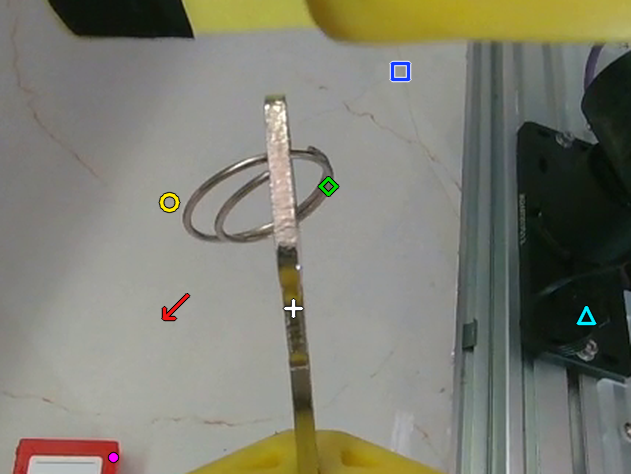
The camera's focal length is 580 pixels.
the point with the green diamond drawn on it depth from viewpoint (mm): 353
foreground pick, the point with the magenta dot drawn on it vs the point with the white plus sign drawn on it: point with the white plus sign drawn on it
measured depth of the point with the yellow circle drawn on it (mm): 326
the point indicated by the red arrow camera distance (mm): 288
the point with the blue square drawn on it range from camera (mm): 452
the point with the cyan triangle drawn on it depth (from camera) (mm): 351
